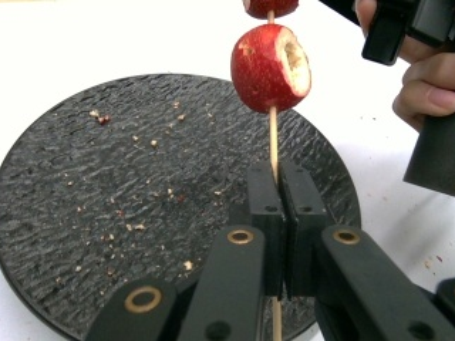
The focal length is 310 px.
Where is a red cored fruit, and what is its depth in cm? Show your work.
Position in the image: (269, 60)
Edges: (250, 32), (288, 108)
Span in pixels = sqrt((288 - 250)**2 + (108 - 32)**2) = 85 px
Actual span ~ 2.7 cm
Depth = focal length * actual span / span in pixels = 310 * 2.7 / 85 = 9.8 cm
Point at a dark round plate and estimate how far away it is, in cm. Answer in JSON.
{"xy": [110, 203], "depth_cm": 17.4}
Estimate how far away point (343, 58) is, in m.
0.388
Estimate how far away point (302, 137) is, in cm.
23.8
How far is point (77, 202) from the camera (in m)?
0.167
